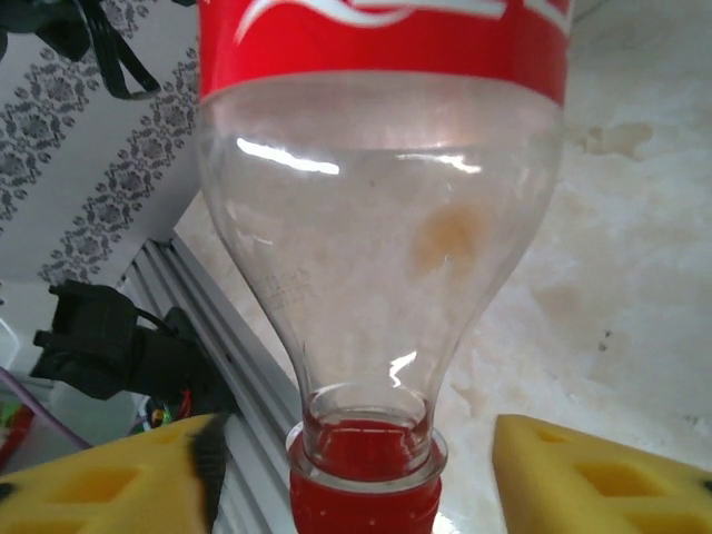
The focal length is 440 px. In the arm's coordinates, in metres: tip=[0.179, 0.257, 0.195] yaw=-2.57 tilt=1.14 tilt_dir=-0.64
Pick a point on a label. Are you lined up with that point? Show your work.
Label: at (253, 39)
Where the gripper would land if lowered straight down: (359, 437)
Error right in the picture ≈ 0.023 m (as if seen from straight overhead; perspective puts the point's pixel left of the landing spot)
Error up in the picture ≈ 0.047 m
Picture right, in the arm's axes = (cos(yaw), sin(yaw)) = (cos(-2.57), sin(-2.57)) = (-0.841, -0.541)
Picture up, in the arm's axes = (-sin(yaw), cos(yaw)) = (0.541, -0.841)
Move = error right × picture right + error up × picture up = 0.023 × (-0.841, -0.541) + 0.047 × (0.541, -0.841) = (0.006, -0.052) m
Target = tip + move = (0.179, 0.257) + (0.006, -0.052) = (0.185, 0.205) m
Distance to move = √(0.006² + (-0.052)²) = 0.052 m
Lined up (within 0.02 m)? 0.052 ≥ 0.02, so no
